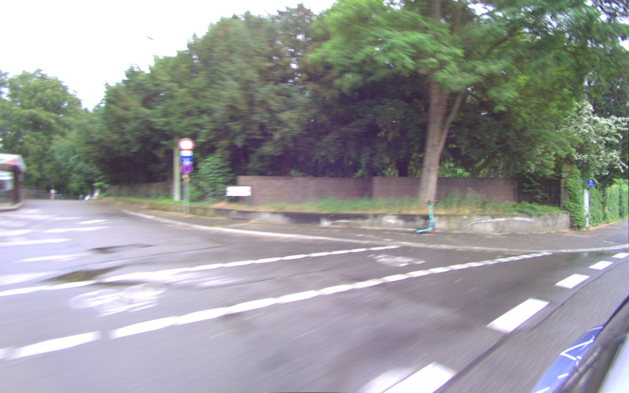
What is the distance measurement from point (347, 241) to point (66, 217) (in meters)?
13.4

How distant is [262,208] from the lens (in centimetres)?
1459

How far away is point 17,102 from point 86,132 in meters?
36.0

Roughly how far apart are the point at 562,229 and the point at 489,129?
20.4 ft

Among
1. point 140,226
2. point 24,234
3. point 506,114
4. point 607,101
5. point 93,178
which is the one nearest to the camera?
point 24,234

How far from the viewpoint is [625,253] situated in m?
9.95

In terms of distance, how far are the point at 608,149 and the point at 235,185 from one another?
1999 cm

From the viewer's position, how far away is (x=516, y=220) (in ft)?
45.4

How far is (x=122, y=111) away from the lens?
66.8ft

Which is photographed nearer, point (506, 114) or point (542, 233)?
point (542, 233)

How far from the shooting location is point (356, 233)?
37.9 ft

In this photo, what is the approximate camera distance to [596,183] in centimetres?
1733

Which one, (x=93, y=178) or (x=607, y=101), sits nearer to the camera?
(x=607, y=101)

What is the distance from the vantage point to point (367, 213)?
42.8 ft

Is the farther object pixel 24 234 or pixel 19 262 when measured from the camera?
pixel 24 234

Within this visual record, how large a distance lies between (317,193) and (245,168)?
490 centimetres

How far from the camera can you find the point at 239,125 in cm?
1433

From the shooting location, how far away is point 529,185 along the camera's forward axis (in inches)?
713

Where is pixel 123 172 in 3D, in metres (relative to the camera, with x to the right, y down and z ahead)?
(-19.48, -2.02, 33.98)

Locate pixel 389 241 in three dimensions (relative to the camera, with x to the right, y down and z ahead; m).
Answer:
(2.50, 1.48, 10.25)

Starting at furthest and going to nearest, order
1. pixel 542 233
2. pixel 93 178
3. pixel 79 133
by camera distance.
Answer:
pixel 93 178
pixel 79 133
pixel 542 233

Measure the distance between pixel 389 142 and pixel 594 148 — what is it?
10.1m

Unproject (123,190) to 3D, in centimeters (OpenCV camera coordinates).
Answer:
(-1897, -23, 3308)
